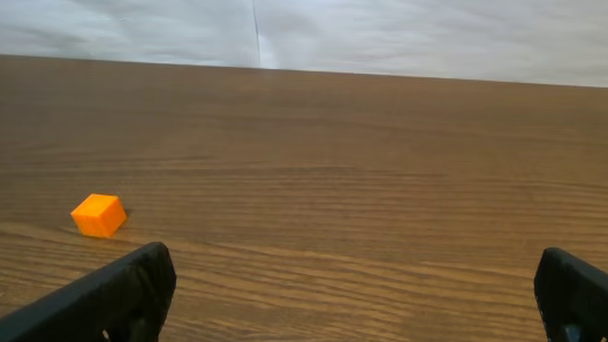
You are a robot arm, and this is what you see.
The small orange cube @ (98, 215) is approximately 40 mm in width.
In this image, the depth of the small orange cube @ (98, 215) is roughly 319 mm.
